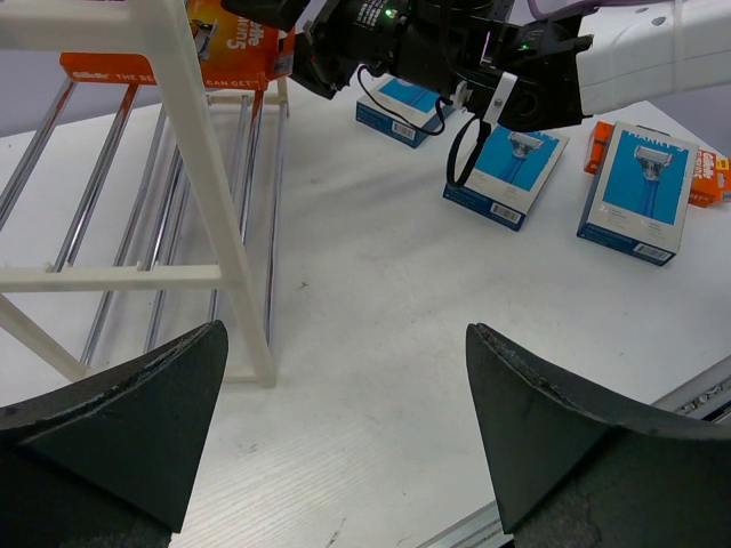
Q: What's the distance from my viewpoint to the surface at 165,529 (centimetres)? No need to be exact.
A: I'd say 10 centimetres.
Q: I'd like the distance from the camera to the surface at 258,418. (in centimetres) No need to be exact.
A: Somewhere near 43 centimetres.
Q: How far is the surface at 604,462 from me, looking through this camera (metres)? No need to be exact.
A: Depth: 0.06 metres.
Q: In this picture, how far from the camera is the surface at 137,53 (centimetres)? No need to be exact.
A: Estimated at 17 centimetres.
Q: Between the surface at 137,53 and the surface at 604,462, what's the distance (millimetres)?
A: approx 193 millimetres
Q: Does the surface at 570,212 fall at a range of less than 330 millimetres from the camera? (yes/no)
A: no
